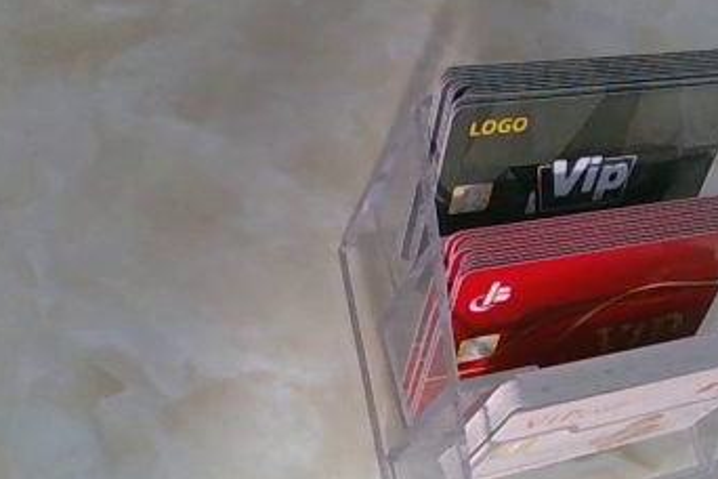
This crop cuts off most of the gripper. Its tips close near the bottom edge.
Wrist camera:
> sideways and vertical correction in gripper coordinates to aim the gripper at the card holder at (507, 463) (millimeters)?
It's 52 millimeters right and 98 millimeters down in the gripper's frame.
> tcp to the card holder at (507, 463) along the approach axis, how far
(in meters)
0.096 meters in the pointing direction.
